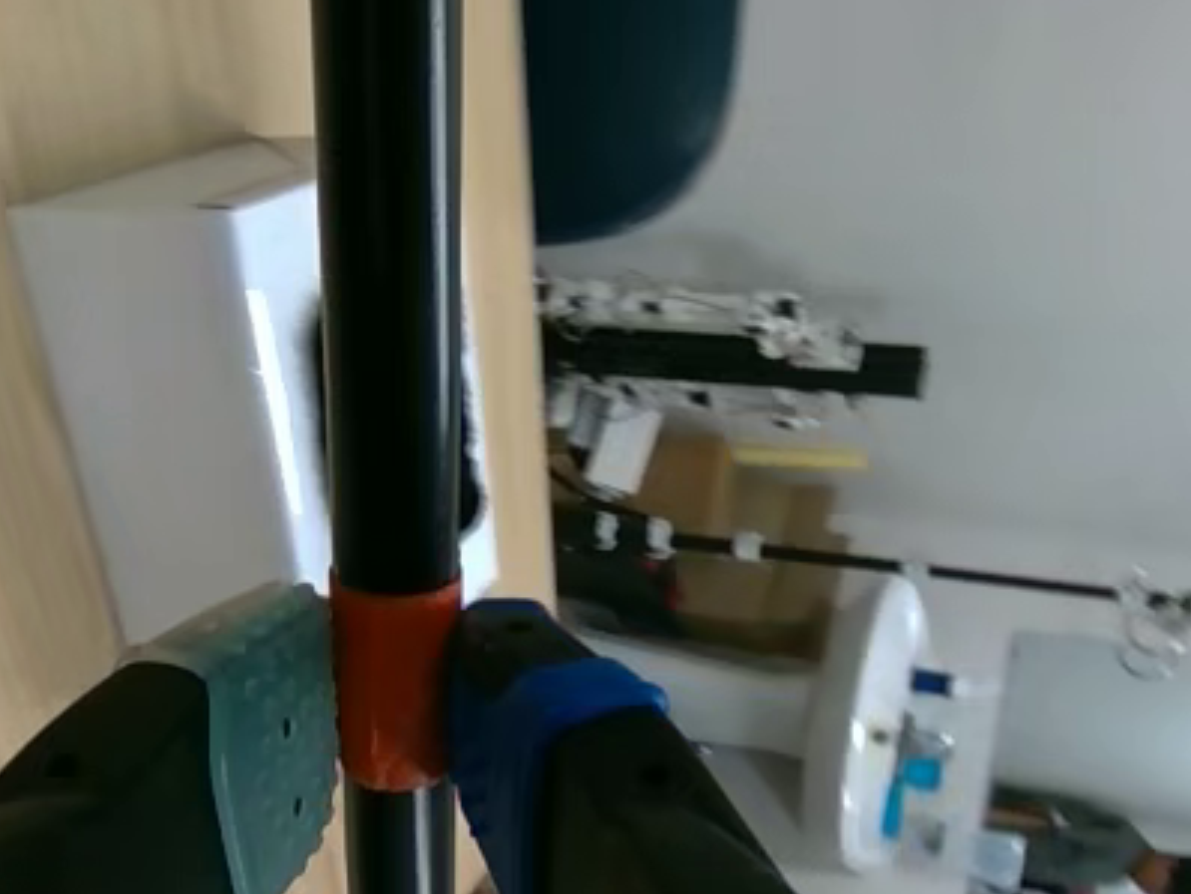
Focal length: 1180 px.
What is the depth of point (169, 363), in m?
0.302
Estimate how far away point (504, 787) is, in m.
0.097
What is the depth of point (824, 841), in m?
2.288
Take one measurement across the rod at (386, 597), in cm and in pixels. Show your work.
Actual size ≈ 1.2 cm
Endpoints: (330, 597), (459, 597)
Size in the image = 459 − 330 = 129 px
